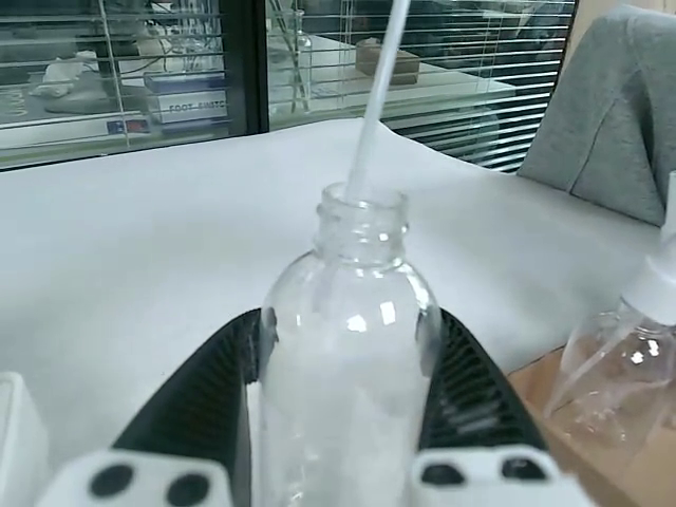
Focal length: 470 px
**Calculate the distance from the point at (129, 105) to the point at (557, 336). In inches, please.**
23.7 inches

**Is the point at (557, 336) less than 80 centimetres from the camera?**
yep

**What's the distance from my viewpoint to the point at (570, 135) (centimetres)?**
42.1 centimetres

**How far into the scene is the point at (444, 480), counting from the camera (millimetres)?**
76 millimetres

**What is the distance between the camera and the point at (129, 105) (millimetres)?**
650 millimetres

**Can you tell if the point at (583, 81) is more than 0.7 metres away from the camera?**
nope

